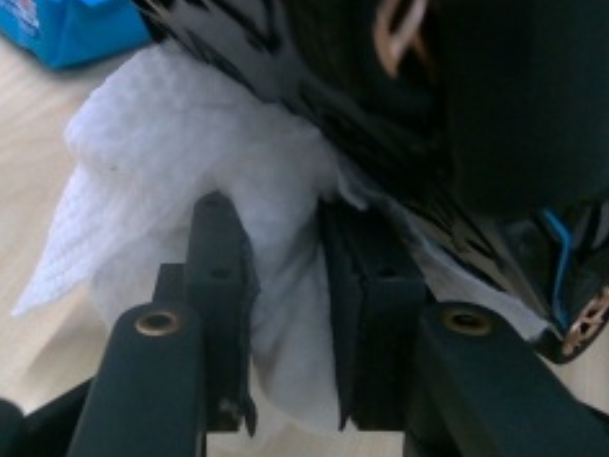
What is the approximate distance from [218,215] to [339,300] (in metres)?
0.02

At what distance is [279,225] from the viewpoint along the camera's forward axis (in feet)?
0.30

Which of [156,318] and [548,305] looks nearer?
[156,318]

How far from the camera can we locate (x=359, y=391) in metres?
0.08

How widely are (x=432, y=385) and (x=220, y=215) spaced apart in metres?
0.04

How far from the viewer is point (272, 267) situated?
9.3cm

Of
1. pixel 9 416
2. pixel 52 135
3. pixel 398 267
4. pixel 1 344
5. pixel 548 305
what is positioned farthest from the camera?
pixel 52 135

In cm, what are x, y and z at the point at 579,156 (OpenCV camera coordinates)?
(2.3, -0.6, 5.0)

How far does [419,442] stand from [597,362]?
14.7cm

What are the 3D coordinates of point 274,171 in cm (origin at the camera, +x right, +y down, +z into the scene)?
(-0.5, -0.9, 9.3)

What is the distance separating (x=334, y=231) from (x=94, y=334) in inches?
3.83

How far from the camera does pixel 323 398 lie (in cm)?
9.0

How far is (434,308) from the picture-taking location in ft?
0.25

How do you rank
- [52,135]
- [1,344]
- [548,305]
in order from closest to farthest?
[548,305] < [1,344] < [52,135]

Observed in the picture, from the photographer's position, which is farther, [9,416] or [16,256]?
[16,256]

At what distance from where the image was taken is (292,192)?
0.306 ft

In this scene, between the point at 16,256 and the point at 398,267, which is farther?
the point at 16,256

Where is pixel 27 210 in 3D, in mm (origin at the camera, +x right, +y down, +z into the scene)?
(-93, -6, 176)

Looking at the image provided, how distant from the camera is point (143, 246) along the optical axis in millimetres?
104

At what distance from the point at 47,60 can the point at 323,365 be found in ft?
0.61

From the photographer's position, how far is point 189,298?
0.238ft

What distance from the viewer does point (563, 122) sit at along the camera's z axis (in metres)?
0.05
